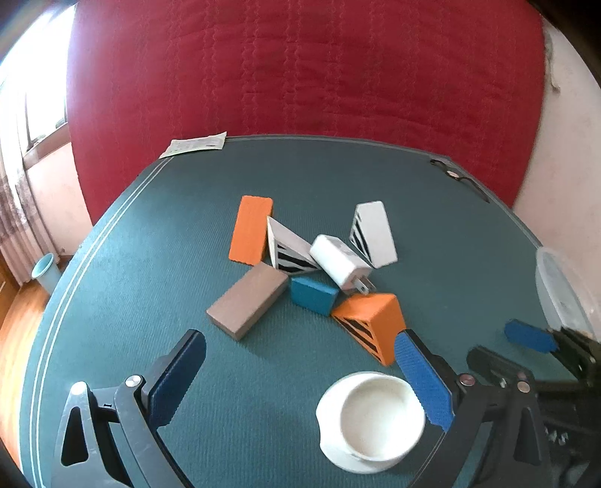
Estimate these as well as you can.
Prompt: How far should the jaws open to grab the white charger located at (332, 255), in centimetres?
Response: Somewhere near 2.6cm.

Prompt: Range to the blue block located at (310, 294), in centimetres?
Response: Estimated at 15.7cm.

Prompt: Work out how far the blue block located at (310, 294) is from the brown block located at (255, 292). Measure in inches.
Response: Just about 1.5in.

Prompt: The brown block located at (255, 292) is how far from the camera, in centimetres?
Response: Its depth is about 15.8cm.

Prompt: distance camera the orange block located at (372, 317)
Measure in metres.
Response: Maybe 0.133m.

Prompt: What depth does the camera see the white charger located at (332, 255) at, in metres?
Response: That's 0.174m.

